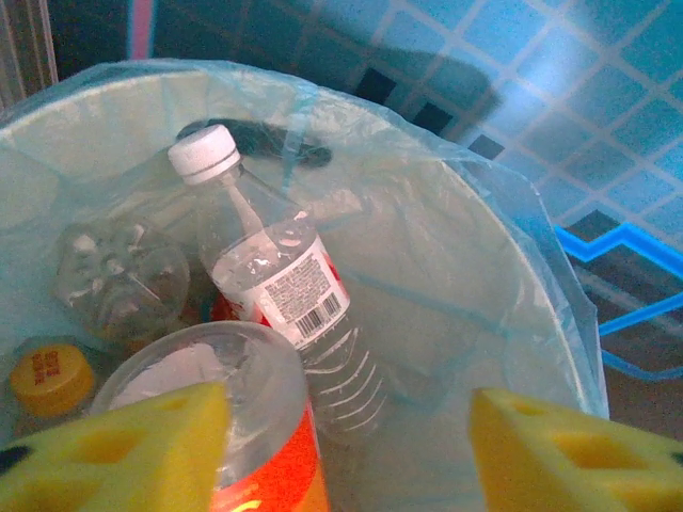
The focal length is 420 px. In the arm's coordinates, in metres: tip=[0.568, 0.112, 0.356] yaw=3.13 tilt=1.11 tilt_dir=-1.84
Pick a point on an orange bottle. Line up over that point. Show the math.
Orange bottle: at (240, 427)
Spot straight below the gripper: (309, 425)
Offset right in the picture ≈ -0.018 m
Offset up in the picture ≈ -0.002 m
Picture right, in the arm's axes = (cos(yaw), sin(yaw)) = (cos(3.13), sin(3.13)) = (-1.000, 0.012)
Picture up, in the arm's axes = (-sin(yaw), cos(yaw)) = (-0.012, -1.000)
Move = offset right · picture right + offset up · picture up = -0.018 · (-1.000, 0.012) + (-0.002) · (-0.012, -1.000) = (0.018, 0.002) m
Goal = tip + move = (0.568, 0.112) + (0.018, 0.002) = (0.586, 0.114) m
Length of the move = √(0.018² + 0.002²) = 0.018 m
Lined up already (within 0.02 m)? 0.018 < 0.02, so yes
